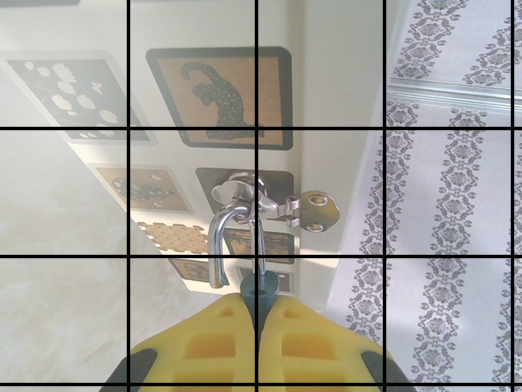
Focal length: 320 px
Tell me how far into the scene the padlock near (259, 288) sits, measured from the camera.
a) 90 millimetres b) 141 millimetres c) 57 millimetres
a) 90 millimetres
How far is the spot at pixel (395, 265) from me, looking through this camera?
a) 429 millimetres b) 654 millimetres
b) 654 millimetres
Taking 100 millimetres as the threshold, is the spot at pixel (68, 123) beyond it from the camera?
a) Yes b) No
b) No
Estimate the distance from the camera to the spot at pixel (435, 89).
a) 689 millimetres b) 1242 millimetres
a) 689 millimetres
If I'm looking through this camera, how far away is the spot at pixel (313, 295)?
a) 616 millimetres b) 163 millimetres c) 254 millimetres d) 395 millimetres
b) 163 millimetres
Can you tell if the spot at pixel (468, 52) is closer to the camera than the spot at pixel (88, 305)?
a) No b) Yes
a) No
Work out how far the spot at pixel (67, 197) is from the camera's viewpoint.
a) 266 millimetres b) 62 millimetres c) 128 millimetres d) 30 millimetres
c) 128 millimetres
